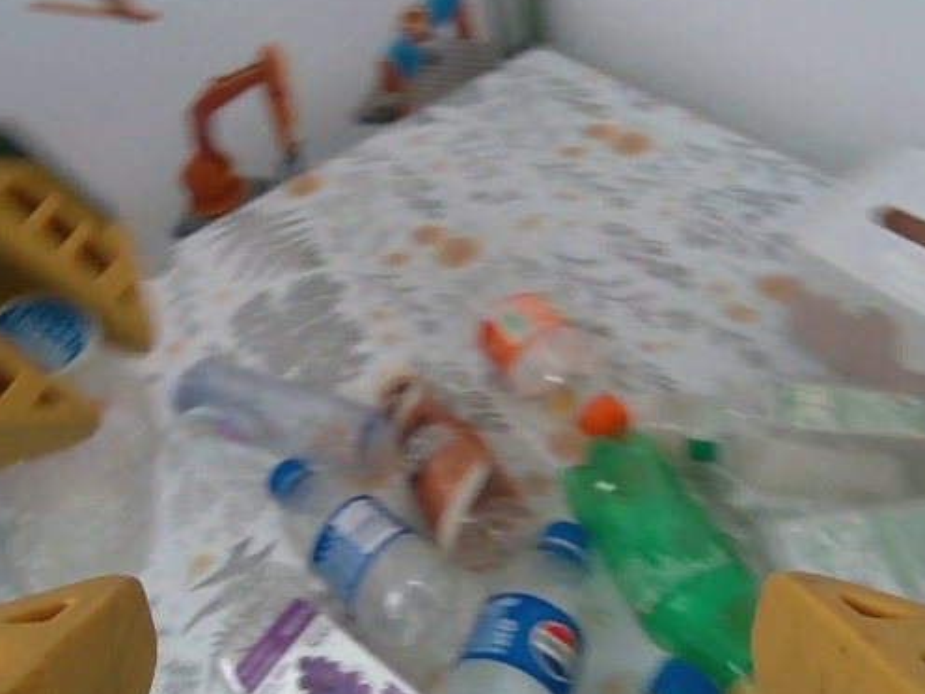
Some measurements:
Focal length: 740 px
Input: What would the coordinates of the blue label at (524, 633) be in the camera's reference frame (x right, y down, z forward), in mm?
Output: (35, 134, 339)
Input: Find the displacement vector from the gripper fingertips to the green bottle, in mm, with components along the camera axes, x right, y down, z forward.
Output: (110, 75, 261)
